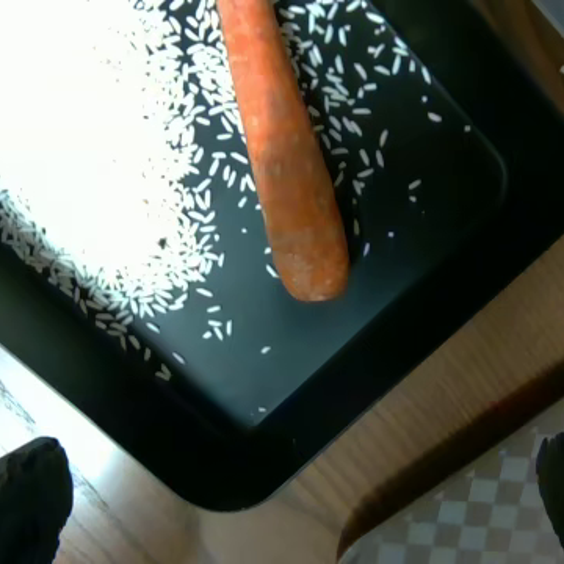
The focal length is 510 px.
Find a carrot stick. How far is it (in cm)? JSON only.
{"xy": [292, 179], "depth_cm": 17.9}
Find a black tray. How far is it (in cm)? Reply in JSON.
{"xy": [223, 461], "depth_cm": 21.4}
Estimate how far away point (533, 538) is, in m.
0.24
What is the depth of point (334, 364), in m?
0.21
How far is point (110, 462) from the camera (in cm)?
22.6
